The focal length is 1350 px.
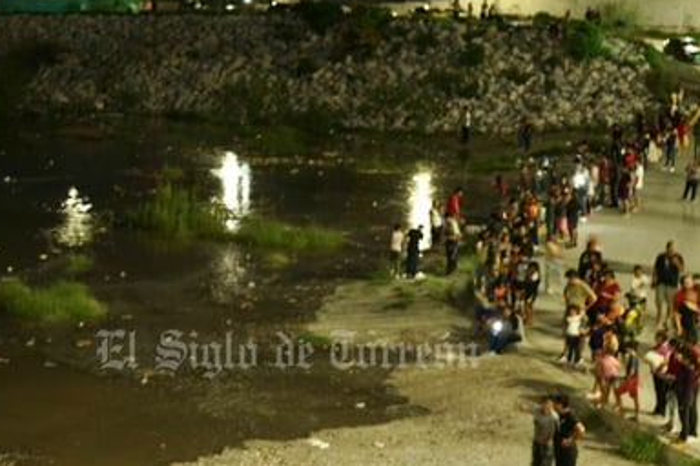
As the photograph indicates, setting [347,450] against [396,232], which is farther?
[396,232]

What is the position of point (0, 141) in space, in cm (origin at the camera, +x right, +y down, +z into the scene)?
(-1216, -323, 4612)

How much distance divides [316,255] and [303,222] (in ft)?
13.0

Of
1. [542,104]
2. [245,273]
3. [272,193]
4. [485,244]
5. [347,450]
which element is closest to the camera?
[347,450]

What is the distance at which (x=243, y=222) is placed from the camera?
31076mm

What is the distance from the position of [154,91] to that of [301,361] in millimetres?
36338

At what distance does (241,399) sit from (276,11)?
145ft

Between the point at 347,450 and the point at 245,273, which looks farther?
the point at 245,273

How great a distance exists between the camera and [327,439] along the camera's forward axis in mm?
16552

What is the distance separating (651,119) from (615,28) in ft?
45.6

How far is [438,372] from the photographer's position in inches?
755

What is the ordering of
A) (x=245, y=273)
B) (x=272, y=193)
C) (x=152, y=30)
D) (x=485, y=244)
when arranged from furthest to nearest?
1. (x=152, y=30)
2. (x=272, y=193)
3. (x=245, y=273)
4. (x=485, y=244)

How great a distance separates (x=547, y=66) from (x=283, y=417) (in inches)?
1355

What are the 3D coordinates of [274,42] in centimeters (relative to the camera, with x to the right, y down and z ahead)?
(-321, -807, 5724)

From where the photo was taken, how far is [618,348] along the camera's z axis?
16.4m

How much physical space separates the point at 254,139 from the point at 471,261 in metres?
22.8

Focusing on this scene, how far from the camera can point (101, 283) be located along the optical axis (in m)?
25.0

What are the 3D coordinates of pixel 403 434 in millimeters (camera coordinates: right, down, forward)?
(653, 2479, 16726)

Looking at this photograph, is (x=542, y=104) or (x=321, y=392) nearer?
(x=321, y=392)

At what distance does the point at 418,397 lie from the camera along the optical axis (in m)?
18.2

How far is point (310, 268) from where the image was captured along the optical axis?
87.2 ft

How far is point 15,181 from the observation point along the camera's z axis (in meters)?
37.5

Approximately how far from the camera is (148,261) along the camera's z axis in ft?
89.0
